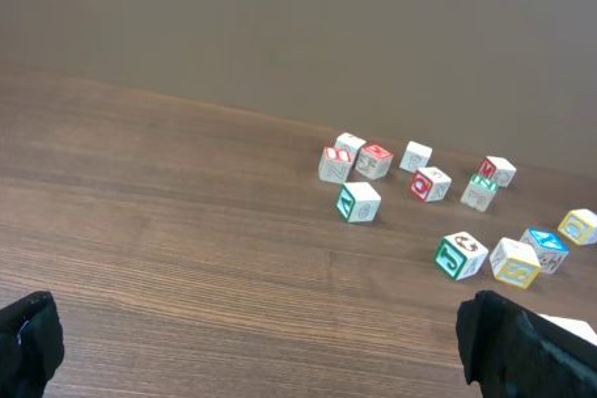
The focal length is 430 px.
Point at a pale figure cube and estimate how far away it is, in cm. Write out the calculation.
Location: (515, 262)
Edge pixels: (508, 282), (522, 244)
Size in the image = √((522 - 508)² + (282 - 244)²) = 40 px
True size ≈ 3.8 cm
Distance from the camera = focal length · true size / size in the image = 430 · 3.8 / 40 = 40.9 cm
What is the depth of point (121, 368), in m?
0.249
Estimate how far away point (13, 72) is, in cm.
56.6
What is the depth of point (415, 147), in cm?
54.8
